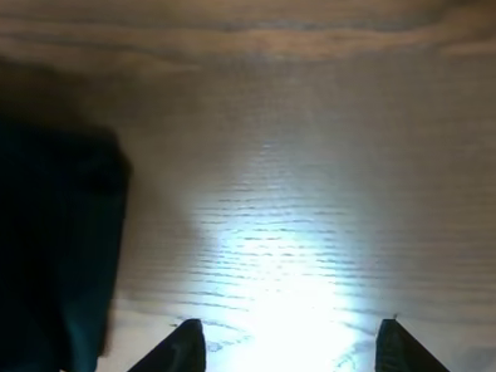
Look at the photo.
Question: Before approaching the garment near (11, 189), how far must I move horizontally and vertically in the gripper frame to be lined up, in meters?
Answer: Left: 0.171 meters / down: 0.024 meters

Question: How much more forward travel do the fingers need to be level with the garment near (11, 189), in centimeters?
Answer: 15.4 centimeters

